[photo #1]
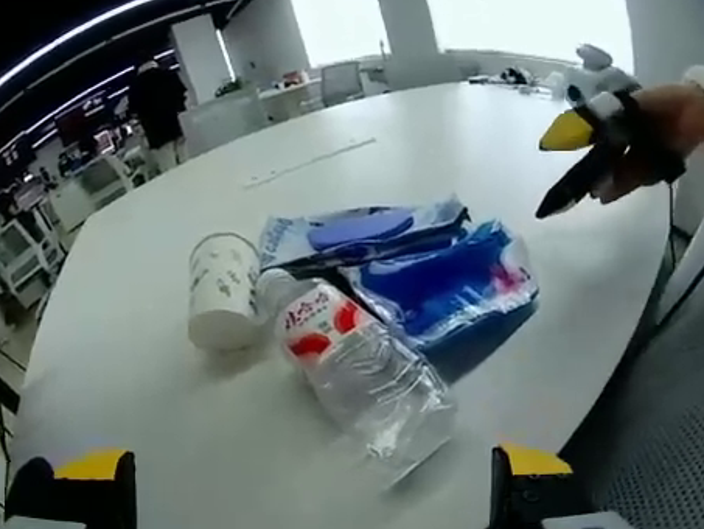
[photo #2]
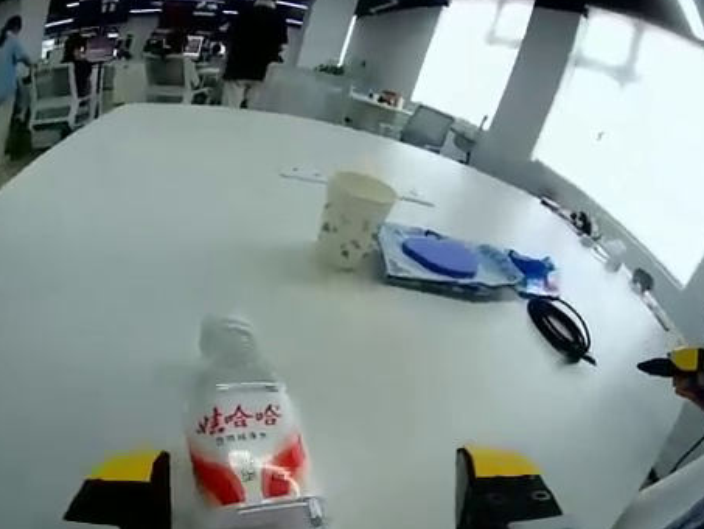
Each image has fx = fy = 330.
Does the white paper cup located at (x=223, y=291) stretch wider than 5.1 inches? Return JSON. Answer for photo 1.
{"estimate": false}

